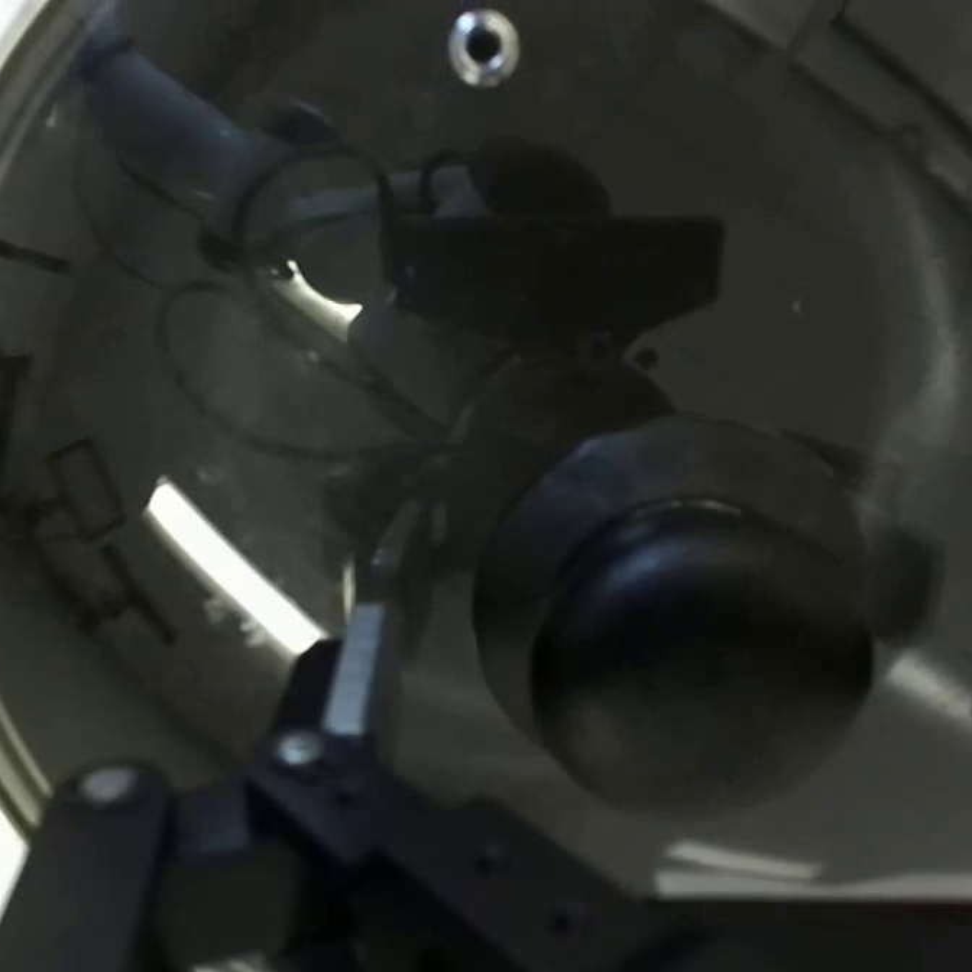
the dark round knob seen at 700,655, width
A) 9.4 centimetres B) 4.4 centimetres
B
